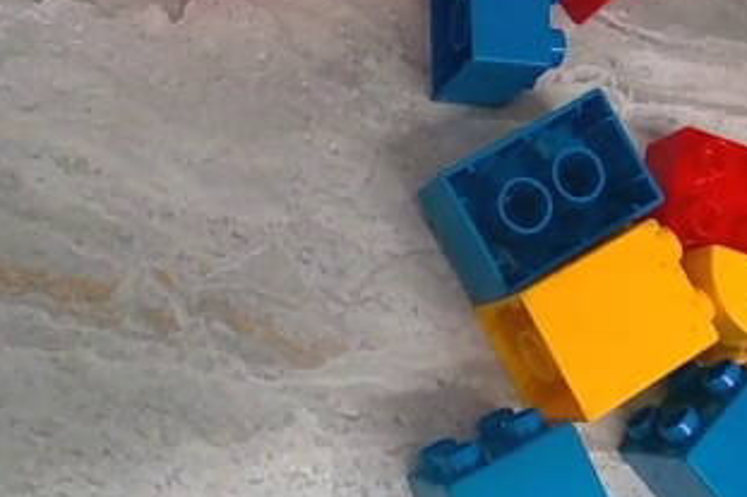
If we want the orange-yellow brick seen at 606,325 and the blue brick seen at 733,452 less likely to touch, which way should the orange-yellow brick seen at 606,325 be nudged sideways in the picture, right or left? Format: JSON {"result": "left"}
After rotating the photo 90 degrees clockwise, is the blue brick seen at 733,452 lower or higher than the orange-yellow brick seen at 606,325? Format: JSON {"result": "lower"}
